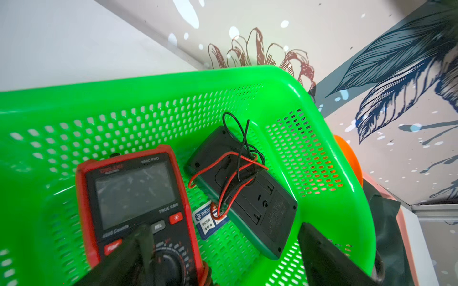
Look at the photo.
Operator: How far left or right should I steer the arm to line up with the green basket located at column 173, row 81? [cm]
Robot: To be in line with the green basket located at column 173, row 81, the fingertips should slide 4.7cm to the left.
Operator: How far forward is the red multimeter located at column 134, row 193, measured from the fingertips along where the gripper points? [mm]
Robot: To be level with the red multimeter located at column 134, row 193, the gripper must still advance 41mm.
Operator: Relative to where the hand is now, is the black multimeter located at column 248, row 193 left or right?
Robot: From the hand's current position, the black multimeter located at column 248, row 193 is to the right.
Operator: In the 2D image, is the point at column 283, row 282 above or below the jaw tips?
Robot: The point at column 283, row 282 appears below the jaw tips in the 2D image.
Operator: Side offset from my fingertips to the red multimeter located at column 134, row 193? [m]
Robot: The arm's lateral step to align the jaws with the red multimeter located at column 134, row 193 is 0.078m to the left.
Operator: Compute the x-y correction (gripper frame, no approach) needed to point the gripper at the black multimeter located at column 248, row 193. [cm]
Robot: In gripper coordinates, pointing the fingers straight at the black multimeter located at column 248, row 193 calls for a shift of 2.9cm to the right and 6.5cm down.
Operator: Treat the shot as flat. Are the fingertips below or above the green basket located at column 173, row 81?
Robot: In the shot, the fingertips are below the green basket located at column 173, row 81.
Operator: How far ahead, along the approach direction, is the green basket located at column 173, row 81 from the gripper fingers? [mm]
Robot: Looking down the gripper's axis, the fingertips are behind the green basket located at column 173, row 81 by 87mm.
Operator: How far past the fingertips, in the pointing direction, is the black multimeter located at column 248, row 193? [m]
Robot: The black multimeter located at column 248, row 193 lies ahead of the gripper tips, along the gripper axis, by 0.095m.
